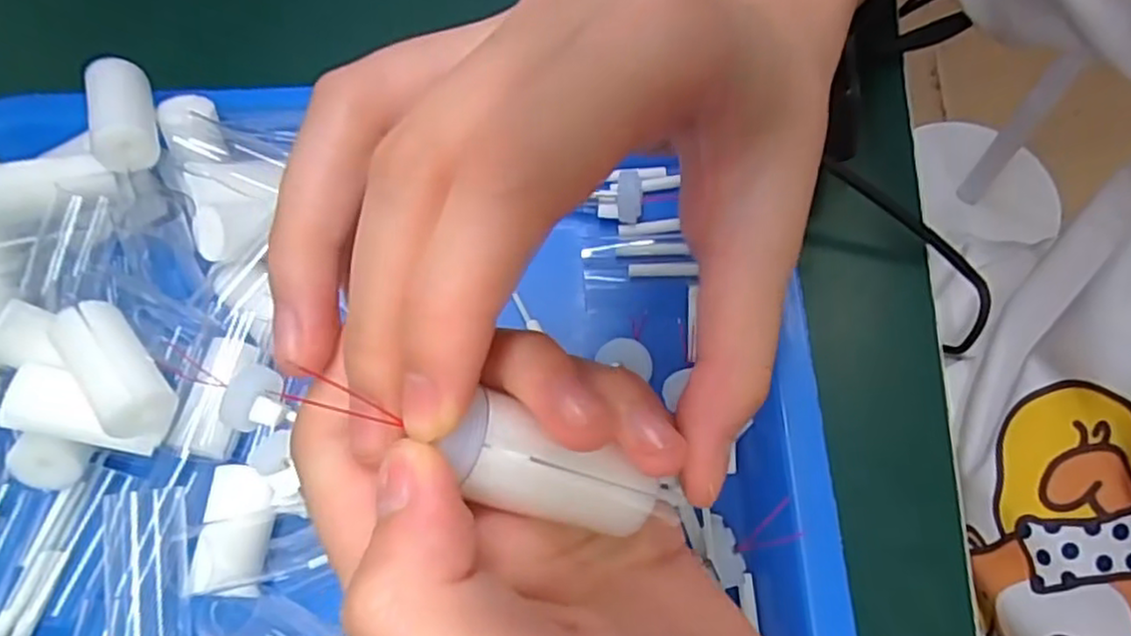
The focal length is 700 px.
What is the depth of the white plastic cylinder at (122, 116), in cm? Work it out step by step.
Edges: (115, 57), (128, 174)
Real span ≈ 4.2 cm
Span in the image = √((128 − 115)² + (174 − 57)²) = 118 px
Distance from the camera = focal length × real span / span in the image = 700 × 4.2 / 118 = 24.9 cm
